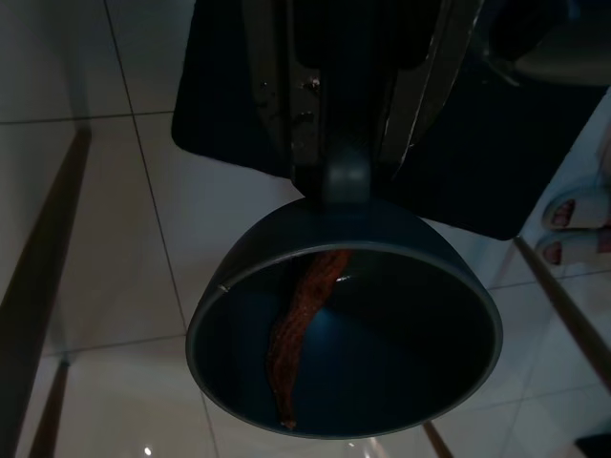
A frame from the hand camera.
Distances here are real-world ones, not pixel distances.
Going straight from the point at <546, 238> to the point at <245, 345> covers 1.19 meters.
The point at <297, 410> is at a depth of 0.16 meters.
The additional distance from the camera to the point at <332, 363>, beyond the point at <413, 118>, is 0.10 meters.
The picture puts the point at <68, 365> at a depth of 1.03 meters.
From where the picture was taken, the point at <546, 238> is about 1.09 meters away.
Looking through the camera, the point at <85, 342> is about 1.00 meters away.
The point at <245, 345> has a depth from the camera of 0.16 meters.
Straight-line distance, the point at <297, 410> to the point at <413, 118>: 0.13 meters.
